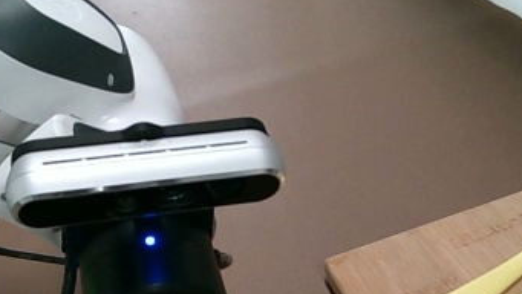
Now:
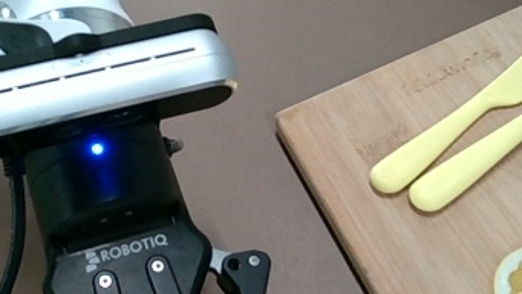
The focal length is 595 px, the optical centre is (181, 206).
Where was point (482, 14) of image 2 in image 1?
out of view
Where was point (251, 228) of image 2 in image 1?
out of view
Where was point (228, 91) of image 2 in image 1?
[276, 183]
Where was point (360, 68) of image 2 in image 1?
[408, 227]
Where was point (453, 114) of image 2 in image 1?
[503, 265]
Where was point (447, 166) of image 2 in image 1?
out of view
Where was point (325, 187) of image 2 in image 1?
out of view
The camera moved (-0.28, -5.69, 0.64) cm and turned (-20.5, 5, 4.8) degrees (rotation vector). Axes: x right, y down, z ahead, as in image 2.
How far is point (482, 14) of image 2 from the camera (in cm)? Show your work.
Match in image 1: out of view, so can't triangulate
Depth ≈ 42.8 cm
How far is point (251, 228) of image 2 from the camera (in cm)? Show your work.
Match in image 1: out of view, so can't triangulate
Depth ≈ 39.3 cm
